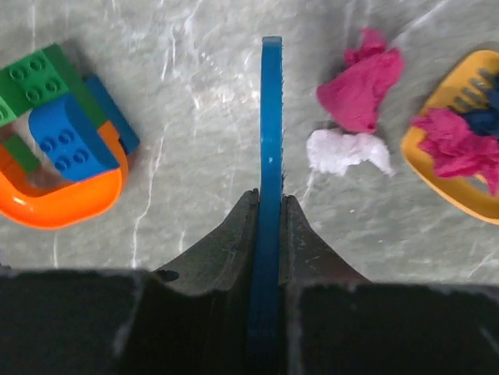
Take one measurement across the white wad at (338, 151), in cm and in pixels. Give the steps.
Physical size: about 6.4 cm
Endpoints: (307, 152), (389, 151)
Apparent size = sqrt((389 - 307)^2 + (152 - 151)^2) = 82 px
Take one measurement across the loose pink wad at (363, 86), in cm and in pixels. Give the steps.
Physical size: about 6.3 cm
Endpoints: (336, 123), (392, 48)
Apparent size = sqrt((392 - 336)^2 + (123 - 48)^2) = 94 px
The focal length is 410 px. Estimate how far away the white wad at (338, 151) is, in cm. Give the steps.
Distance from the camera = focal length * physical size / apparent size = 410 * 6.4 / 82 = 32.0 cm
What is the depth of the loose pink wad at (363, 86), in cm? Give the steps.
Distance from the camera = focal length * physical size / apparent size = 410 * 6.3 / 94 = 27.5 cm
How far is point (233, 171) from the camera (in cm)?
34.7
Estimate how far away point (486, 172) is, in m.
0.287
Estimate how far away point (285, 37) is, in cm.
29.1
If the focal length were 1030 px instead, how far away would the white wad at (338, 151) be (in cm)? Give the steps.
Distance from the camera = focal length * physical size / apparent size = 1030 * 6.4 / 82 = 80.4 cm
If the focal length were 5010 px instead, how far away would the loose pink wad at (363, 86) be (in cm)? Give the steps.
Distance from the camera = focal length * physical size / apparent size = 5010 * 6.3 / 94 = 335.8 cm
